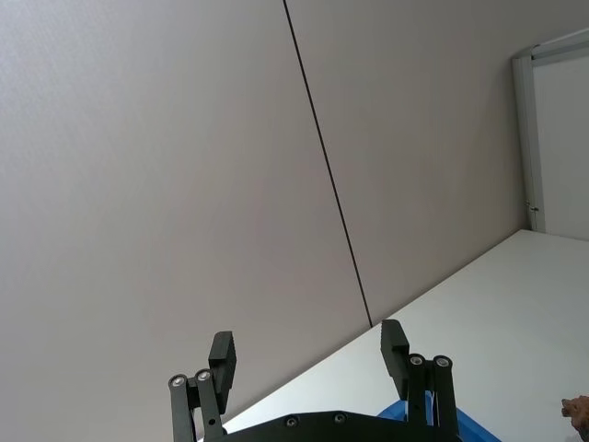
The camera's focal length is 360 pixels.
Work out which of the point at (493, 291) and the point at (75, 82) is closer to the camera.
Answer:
the point at (75, 82)
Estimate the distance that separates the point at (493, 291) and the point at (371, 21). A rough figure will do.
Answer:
48 cm
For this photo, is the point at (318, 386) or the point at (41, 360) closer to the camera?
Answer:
the point at (41, 360)
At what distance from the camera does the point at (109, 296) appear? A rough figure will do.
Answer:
42 cm
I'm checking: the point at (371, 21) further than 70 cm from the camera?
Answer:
no
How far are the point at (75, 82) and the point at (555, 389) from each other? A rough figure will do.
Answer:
63 cm
